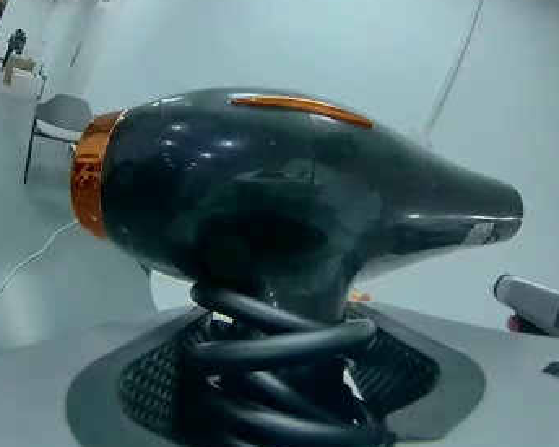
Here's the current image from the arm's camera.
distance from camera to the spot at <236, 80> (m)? 1.069 m
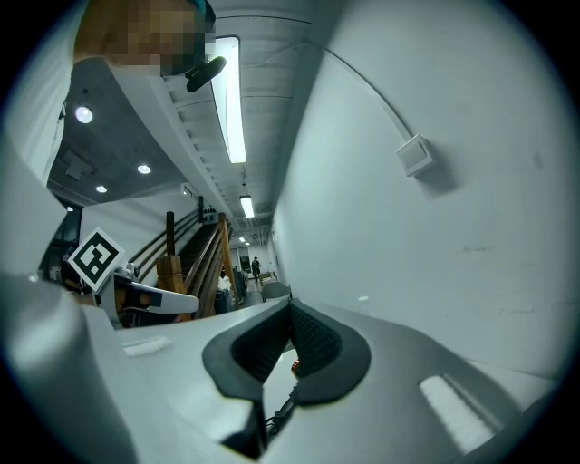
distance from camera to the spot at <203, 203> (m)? 5.343 m
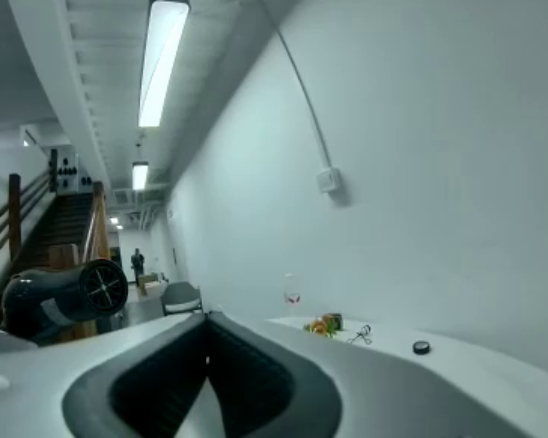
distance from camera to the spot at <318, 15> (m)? 0.796 m
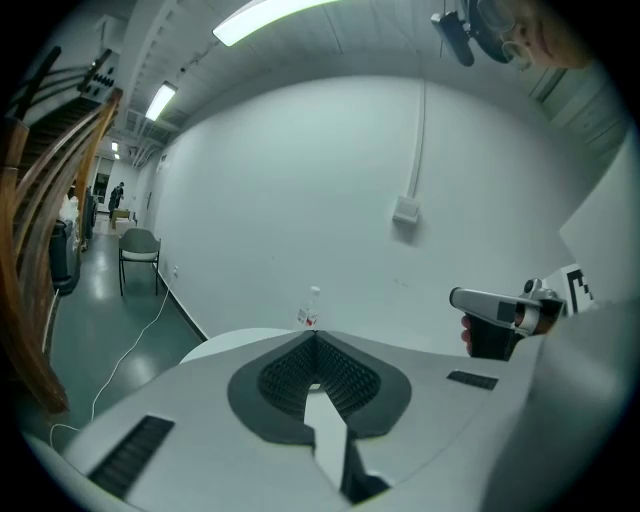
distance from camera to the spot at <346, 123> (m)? 0.596 m
